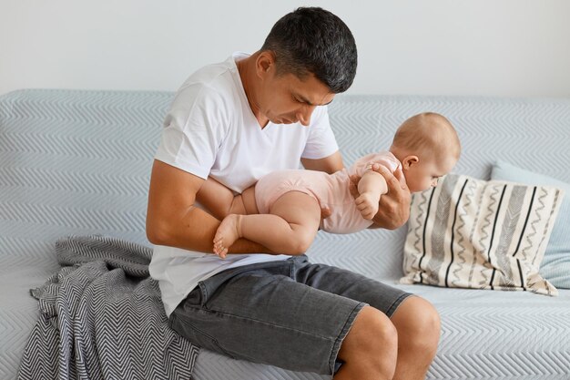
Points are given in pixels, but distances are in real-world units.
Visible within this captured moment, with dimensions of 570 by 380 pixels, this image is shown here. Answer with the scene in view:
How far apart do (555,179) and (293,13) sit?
1212 millimetres

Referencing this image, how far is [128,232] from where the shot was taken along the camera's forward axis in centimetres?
227

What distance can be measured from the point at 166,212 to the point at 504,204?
115 centimetres

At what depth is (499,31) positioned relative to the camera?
104 inches

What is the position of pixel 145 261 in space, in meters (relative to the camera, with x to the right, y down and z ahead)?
(-0.39, 0.20, 2.12)

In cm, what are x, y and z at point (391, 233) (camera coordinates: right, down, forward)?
(32, 13, 231)

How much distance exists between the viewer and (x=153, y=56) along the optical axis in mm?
2516

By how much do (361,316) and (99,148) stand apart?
1114mm

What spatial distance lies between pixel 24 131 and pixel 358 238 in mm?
1058

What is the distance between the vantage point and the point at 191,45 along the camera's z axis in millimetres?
2516

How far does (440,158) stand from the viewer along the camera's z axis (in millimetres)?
1719

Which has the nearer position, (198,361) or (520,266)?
(198,361)

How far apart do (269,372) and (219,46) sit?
1262mm

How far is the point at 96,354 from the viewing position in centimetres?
170

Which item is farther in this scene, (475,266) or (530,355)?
(475,266)

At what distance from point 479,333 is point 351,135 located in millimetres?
802

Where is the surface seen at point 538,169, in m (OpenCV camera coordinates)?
(0.80, -0.07, 2.40)

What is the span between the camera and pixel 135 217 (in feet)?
7.43

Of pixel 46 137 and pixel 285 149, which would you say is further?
pixel 46 137

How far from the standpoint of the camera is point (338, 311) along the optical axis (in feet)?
4.99

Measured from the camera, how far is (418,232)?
2.27 meters
